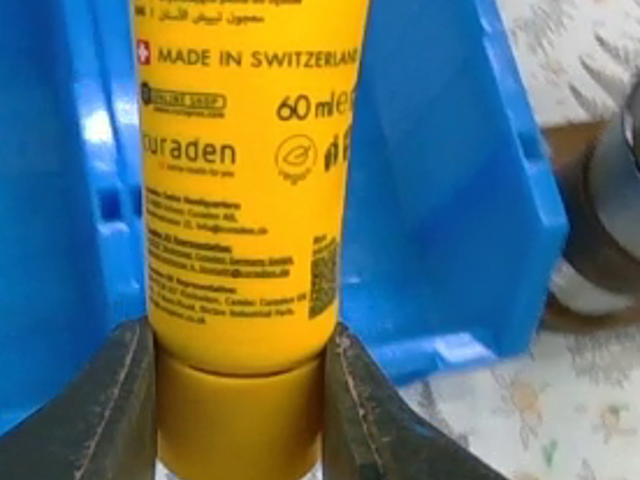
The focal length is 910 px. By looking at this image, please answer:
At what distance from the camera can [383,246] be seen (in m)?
0.430

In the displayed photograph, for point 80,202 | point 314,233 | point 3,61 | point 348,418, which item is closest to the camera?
point 348,418

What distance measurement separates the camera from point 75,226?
396mm

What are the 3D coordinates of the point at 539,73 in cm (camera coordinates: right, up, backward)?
(11.4, 8.7, -48.6)

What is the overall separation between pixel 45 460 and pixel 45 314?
0.309 metres

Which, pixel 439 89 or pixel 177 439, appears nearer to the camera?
pixel 177 439

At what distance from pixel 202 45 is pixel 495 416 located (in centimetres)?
33.5

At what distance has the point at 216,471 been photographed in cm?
14.3

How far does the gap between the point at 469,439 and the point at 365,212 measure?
0.114 meters

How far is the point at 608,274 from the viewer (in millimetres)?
363

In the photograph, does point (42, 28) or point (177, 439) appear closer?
point (177, 439)

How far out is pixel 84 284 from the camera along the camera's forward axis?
1.263ft

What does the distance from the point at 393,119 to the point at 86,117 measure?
0.177 metres

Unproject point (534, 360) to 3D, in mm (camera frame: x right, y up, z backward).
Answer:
(99, -56, -433)

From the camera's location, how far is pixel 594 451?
16.75 inches

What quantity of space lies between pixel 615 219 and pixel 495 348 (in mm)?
70

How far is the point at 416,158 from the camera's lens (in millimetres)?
414

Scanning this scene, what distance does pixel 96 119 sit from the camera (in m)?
0.299

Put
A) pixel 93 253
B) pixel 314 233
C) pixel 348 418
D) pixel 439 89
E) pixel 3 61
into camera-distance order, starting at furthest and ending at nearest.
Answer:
pixel 3 61
pixel 439 89
pixel 93 253
pixel 314 233
pixel 348 418

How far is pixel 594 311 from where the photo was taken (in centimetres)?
40.8

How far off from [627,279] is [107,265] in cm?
20.1

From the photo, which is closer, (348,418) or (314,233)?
(348,418)

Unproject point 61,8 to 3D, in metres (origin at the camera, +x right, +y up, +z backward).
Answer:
(-0.090, 0.081, -0.311)
